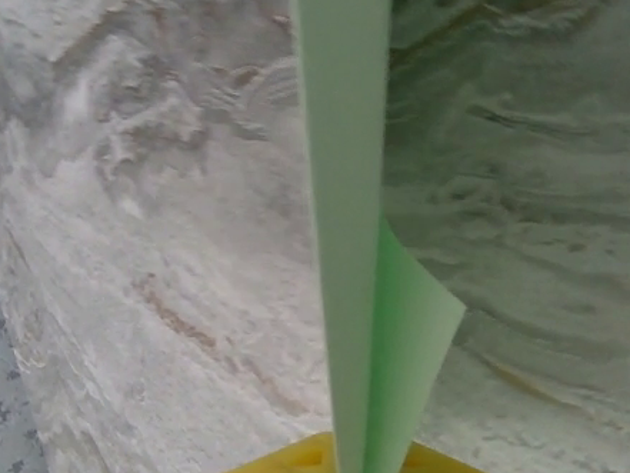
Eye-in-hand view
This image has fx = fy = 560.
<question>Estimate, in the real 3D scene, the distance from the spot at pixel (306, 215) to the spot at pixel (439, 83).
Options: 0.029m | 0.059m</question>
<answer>0.059m</answer>
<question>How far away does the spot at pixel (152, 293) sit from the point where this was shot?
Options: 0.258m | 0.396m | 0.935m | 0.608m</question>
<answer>0.258m</answer>
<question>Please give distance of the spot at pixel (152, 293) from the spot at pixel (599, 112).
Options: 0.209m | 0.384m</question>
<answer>0.209m</answer>
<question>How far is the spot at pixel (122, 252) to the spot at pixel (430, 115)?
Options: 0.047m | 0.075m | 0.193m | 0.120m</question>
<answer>0.193m</answer>
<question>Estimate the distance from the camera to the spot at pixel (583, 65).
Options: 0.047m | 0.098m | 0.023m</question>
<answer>0.098m</answer>
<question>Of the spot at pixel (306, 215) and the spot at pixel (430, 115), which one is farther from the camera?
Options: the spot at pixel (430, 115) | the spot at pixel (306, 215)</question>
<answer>the spot at pixel (306, 215)</answer>
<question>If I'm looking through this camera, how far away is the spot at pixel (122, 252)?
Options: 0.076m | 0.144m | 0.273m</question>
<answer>0.273m</answer>
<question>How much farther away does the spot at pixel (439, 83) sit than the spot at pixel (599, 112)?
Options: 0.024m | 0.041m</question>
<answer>0.024m</answer>
